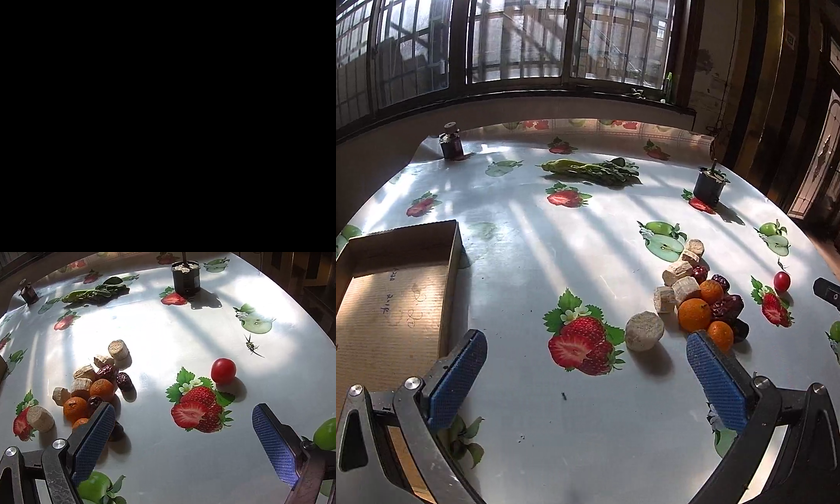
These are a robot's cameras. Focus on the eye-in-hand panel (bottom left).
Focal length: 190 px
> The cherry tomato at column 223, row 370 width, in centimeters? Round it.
about 3 centimeters
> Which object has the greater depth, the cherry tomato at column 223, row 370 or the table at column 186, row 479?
the cherry tomato
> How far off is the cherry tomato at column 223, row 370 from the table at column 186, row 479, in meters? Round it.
about 0.12 meters
